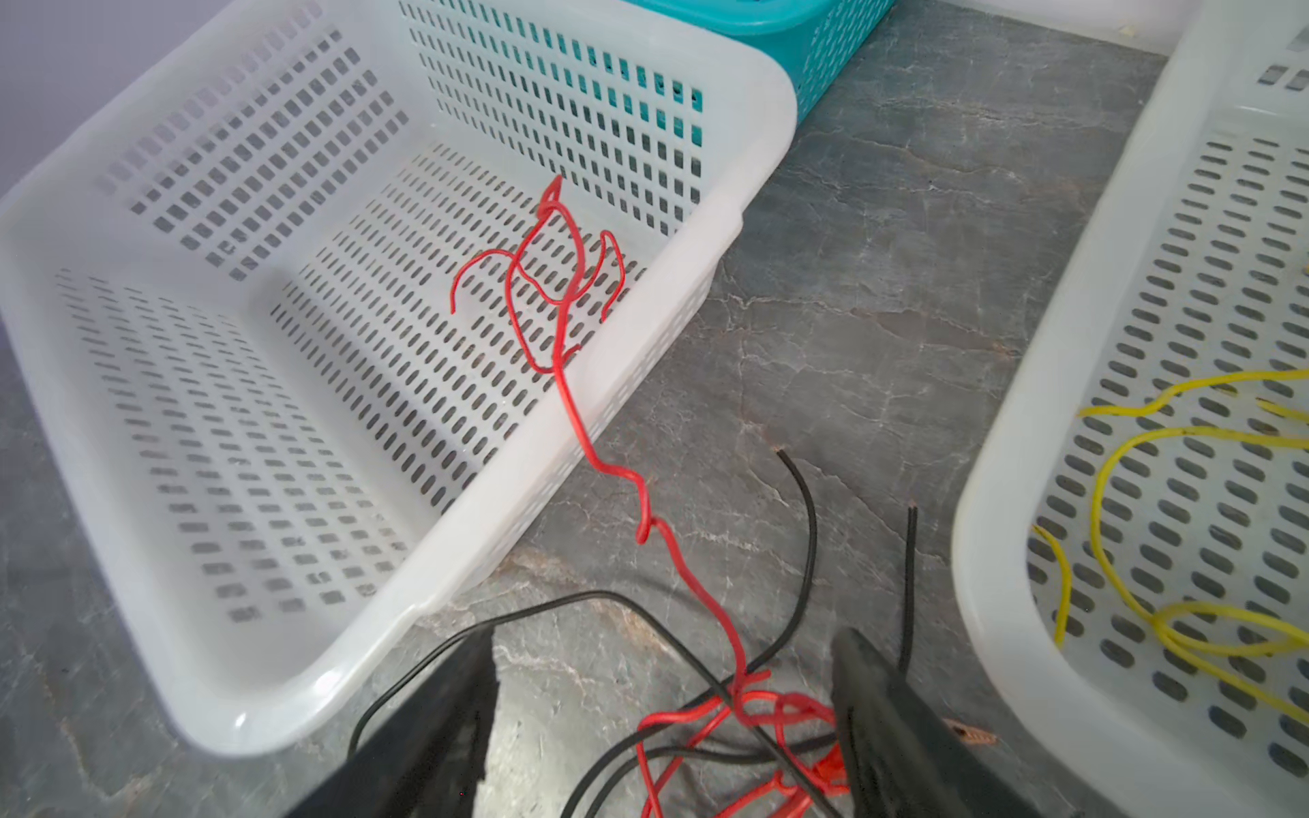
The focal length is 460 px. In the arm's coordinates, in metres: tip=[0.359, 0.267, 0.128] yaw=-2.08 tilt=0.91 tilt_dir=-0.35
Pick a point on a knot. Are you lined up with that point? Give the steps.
Knot: pixel (744, 707)
Going straight down, the gripper lands at: (710, 634)
Gap right in the picture ≈ 0.011 m
Gap up in the picture ≈ -0.025 m
Picture right, in the arm's axes = (cos(yaw), sin(yaw)) = (cos(-2.08), sin(-2.08)) = (-0.487, -0.873)
Picture up, in the arm's axes = (-sin(yaw), cos(yaw)) = (0.873, -0.487)
Move = gap right * picture right + gap up * picture up = 0.011 * (-0.487, -0.873) + (-0.025) * (0.873, -0.487) = (-0.027, 0.003) m
New position = tip + move = (0.359, 0.267) + (-0.027, 0.003) = (0.332, 0.270) m
Distance to move = sqrt((-0.027)^2 + 0.003^2) = 0.027 m
Lined up (within 0.02 m)? 0.027 >= 0.02, so no
